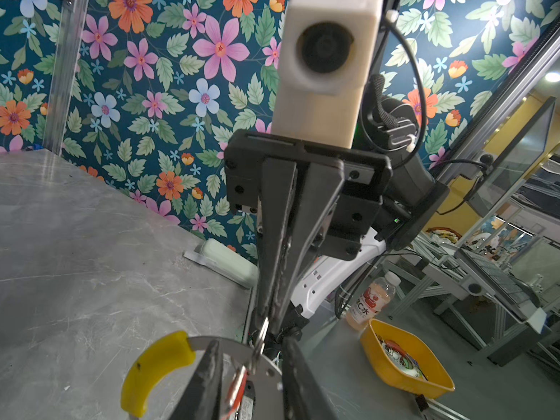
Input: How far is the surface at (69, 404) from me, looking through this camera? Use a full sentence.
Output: Measured from the camera, the surface at (69, 404) is 277 millimeters away.
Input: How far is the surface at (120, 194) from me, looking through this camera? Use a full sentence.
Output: Measured from the camera, the surface at (120, 194) is 657 millimeters away.
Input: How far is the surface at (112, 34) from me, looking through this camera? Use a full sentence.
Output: Measured from the camera, the surface at (112, 34) is 588 millimeters away.
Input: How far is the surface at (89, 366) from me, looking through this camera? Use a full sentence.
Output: Measured from the camera, the surface at (89, 366) is 319 millimeters away.
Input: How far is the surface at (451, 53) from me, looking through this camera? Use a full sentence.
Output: Measured from the camera, the surface at (451, 53) is 594 millimeters away.
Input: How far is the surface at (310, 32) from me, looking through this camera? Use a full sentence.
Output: Measured from the camera, the surface at (310, 32) is 103 millimeters away.
